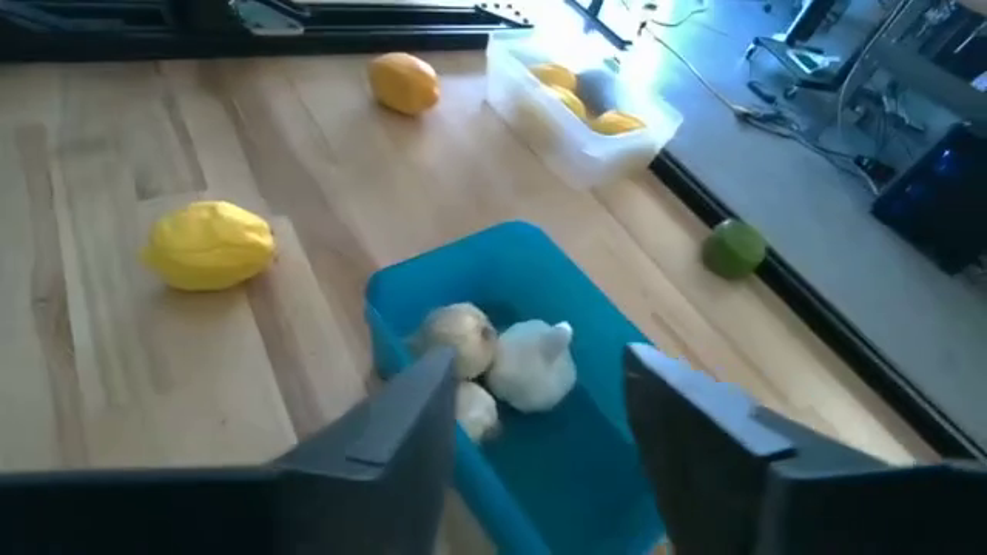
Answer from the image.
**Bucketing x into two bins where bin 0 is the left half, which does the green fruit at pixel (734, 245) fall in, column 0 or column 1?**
column 1

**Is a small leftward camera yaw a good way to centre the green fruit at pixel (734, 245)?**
no

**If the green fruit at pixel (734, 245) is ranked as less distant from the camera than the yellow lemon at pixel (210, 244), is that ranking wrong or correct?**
wrong

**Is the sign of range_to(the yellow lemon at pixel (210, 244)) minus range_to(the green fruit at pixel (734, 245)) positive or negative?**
negative

